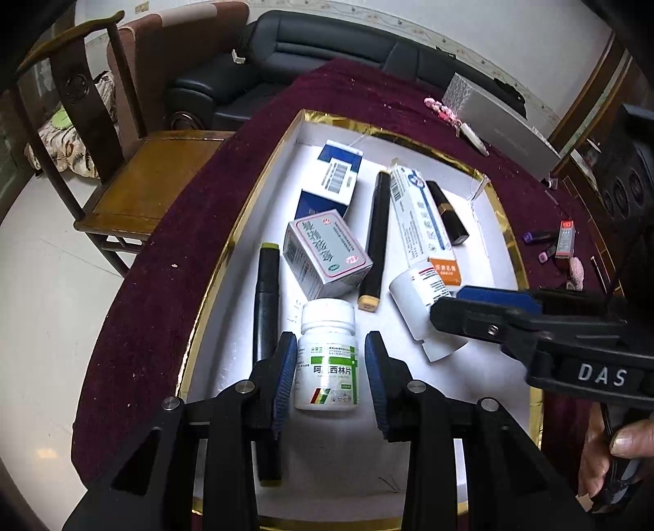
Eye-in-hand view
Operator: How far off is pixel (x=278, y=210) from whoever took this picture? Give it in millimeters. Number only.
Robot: 190
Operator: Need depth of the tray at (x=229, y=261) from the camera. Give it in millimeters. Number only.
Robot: 131
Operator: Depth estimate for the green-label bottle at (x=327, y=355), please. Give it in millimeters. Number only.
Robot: 116
